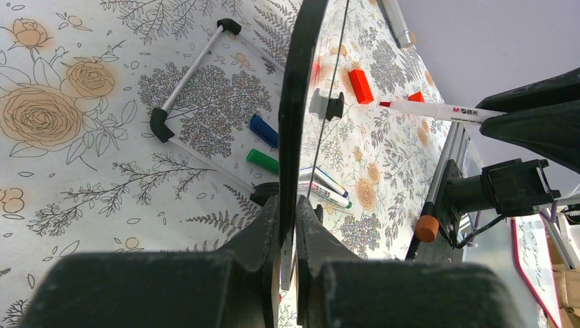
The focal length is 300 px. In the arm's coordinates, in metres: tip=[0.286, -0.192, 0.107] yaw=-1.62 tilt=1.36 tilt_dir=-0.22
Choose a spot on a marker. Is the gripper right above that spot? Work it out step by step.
Marker: at (452, 113)
Going straight down, the gripper lands at: (202, 234)
Gap right in the picture: about 0.083 m
Gap up in the picture: about 0.062 m
Picture right, in the arm's axes = (cos(yaw), sin(yaw)) = (cos(-1.62), sin(-1.62)) = (-0.049, -0.999)
Picture up, in the arm's axes = (-sin(yaw), cos(yaw)) = (0.999, -0.049)
Move = gap right * picture right + gap up * picture up = 0.083 * (-0.049, -0.999) + 0.062 * (0.999, -0.049) = (0.058, -0.086) m
New position = tip + move = (0.286, -0.192) + (0.058, -0.086) = (0.344, -0.278) m
Length of the move = sqrt(0.058^2 + (-0.086)^2) = 0.104 m
Lined up (within 0.02 m)? 0.104 >= 0.02, so no
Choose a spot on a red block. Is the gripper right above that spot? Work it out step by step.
Red block: at (357, 76)
Going straight down, the gripper lands at: (202, 234)
Gap right in the picture: about 0.199 m
Gap up in the picture: about 0.255 m
Picture right, in the arm's axes = (cos(yaw), sin(yaw)) = (cos(-1.62), sin(-1.62)) = (-0.049, -0.999)
Picture up, in the arm's axes = (-sin(yaw), cos(yaw)) = (0.999, -0.049)
Move = gap right * picture right + gap up * picture up = 0.199 * (-0.049, -0.999) + 0.255 * (0.999, -0.049) = (0.245, -0.211) m
New position = tip + move = (0.286, -0.192) + (0.245, -0.211) = (0.531, -0.403) m
Length of the move = sqrt(0.245^2 + (-0.211)^2) = 0.323 m
Lined up (within 0.02 m)? 0.323 >= 0.02, so no
